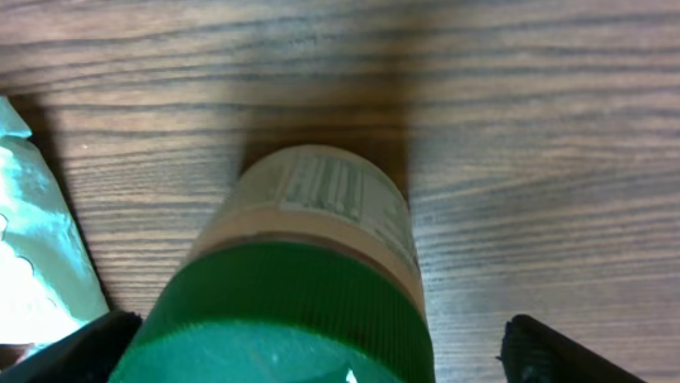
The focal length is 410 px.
please estimate depth for pixel (493, 68)
(in centimeters)
12.5 centimetres.
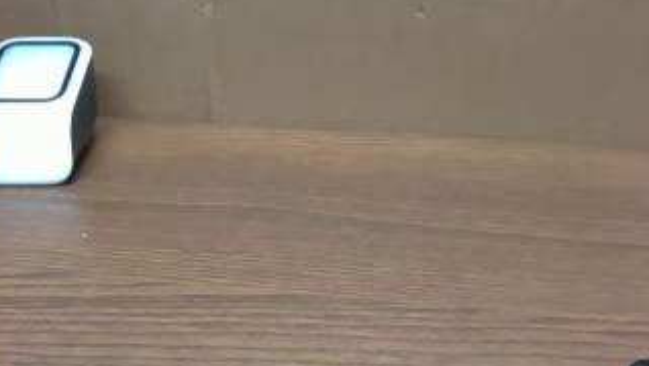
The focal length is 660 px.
please estimate depth for pixel (101, 39)
(in centimeters)
62.0 centimetres.
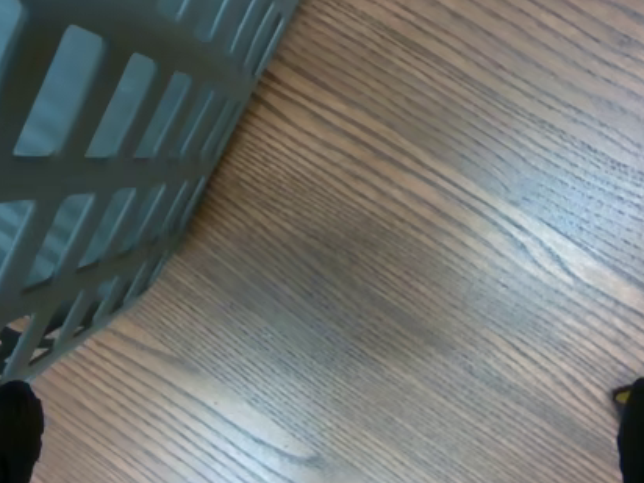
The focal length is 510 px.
please estimate depth for pixel (219, 52)
(in centimeters)
15.5 centimetres.
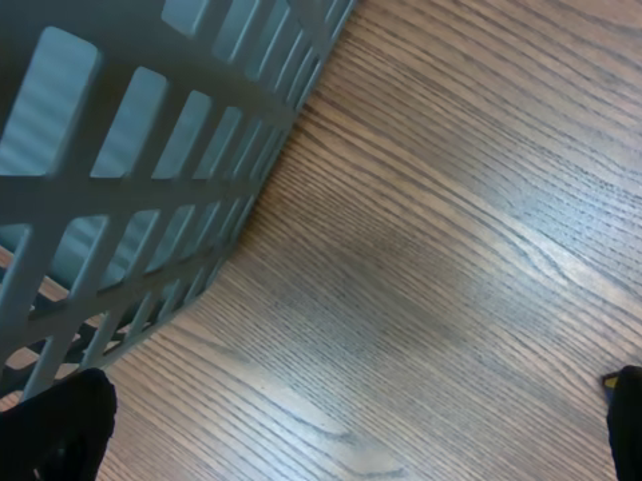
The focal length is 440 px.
please estimate depth for pixel (446, 127)
(in centimeters)
23.7 centimetres.
